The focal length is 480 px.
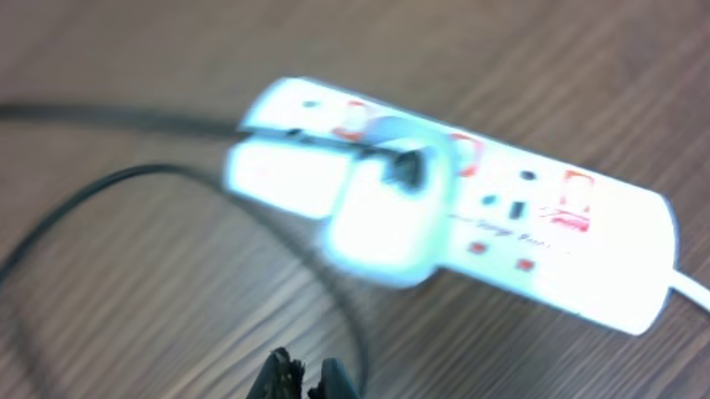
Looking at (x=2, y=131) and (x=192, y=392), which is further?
(x=2, y=131)

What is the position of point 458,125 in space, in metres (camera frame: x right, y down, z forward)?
(0.054, -0.039, 0.256)

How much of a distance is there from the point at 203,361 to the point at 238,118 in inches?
5.26

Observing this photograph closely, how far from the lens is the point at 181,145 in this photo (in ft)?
0.857

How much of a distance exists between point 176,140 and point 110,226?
6.1 centimetres

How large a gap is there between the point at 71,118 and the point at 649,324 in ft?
1.078

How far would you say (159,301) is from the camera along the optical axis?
0.251 meters

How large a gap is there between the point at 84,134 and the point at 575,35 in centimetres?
27.7

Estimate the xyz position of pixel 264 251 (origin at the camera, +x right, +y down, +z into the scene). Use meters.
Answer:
(-0.049, 0.028, 0.252)

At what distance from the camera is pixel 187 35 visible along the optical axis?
0.882ft

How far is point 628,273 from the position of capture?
0.220 m

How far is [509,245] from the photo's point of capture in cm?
22.2

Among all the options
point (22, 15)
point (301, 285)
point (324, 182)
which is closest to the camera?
point (324, 182)

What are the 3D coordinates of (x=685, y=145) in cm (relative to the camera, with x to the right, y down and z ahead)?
(16.5, -2.7, 25.1)

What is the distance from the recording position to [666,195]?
0.814 ft

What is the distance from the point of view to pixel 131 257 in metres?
0.255

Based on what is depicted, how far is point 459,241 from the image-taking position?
22.4 cm

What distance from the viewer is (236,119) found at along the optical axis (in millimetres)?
262

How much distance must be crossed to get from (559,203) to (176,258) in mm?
195

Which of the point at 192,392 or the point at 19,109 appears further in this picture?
the point at 19,109

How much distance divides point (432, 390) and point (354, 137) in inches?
5.22

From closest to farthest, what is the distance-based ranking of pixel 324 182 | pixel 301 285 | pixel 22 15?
pixel 324 182 < pixel 301 285 < pixel 22 15
